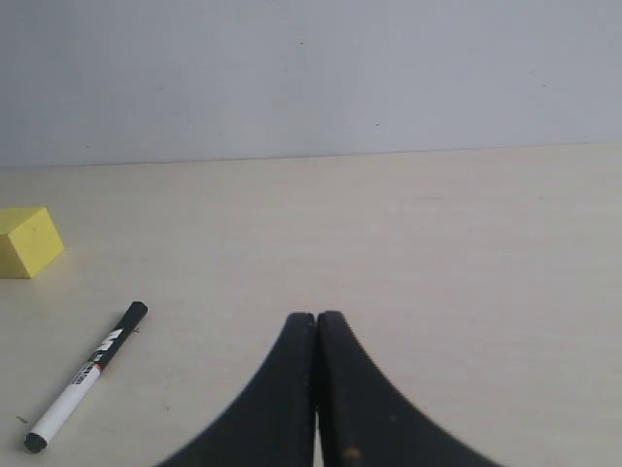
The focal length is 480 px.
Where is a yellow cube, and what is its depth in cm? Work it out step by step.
Position in the image: (31, 242)
Endpoints: (32, 207), (32, 276)
Size in the image = 276 − 207 = 69 px
Actual size ≈ 7.6 cm
Depth = focal length × actual size ÷ size in the image = 480 × 7.6 ÷ 69 = 52.9 cm
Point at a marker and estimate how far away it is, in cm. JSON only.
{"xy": [42, 433], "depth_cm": 30.8}
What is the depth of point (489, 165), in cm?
59.0
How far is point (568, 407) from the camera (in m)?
0.291
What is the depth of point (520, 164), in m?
0.581
